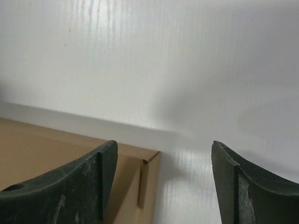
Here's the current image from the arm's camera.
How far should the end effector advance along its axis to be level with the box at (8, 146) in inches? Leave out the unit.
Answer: 0.6
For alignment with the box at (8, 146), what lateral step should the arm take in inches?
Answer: left 4.9
